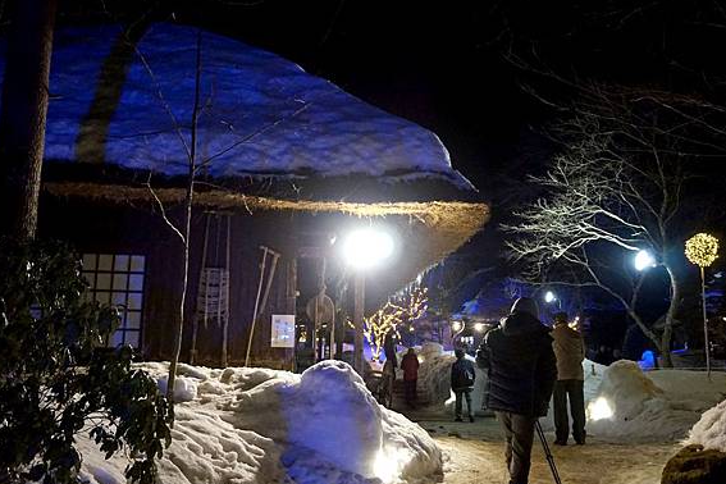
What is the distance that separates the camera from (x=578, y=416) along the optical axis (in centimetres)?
986

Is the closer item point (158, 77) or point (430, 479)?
point (430, 479)

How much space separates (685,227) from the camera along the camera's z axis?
966 inches

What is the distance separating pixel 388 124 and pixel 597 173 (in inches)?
503

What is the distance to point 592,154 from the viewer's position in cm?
2074

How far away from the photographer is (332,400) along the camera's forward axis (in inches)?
256

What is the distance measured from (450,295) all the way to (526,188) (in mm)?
15687

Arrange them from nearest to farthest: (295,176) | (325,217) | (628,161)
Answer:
1. (295,176)
2. (325,217)
3. (628,161)

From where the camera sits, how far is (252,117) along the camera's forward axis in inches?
430

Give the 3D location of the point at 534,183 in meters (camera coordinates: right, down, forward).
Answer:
(8.06, -2.73, 27.22)

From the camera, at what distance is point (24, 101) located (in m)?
6.02

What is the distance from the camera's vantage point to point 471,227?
1150 centimetres

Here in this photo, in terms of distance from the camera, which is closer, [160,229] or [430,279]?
[160,229]

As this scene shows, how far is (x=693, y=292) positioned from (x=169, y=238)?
96.8ft

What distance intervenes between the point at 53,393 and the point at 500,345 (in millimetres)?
4030

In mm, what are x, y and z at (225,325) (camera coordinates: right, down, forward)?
(-2538, 1555, 10806)

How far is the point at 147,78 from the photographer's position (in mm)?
11899

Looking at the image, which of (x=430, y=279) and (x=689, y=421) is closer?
(x=689, y=421)

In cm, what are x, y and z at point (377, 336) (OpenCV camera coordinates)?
(83, 550, 3391)

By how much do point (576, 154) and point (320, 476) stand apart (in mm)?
18248

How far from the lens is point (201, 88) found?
11795 mm

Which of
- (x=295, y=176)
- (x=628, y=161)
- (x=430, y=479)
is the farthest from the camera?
(x=628, y=161)

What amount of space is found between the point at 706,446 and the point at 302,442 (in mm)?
3898
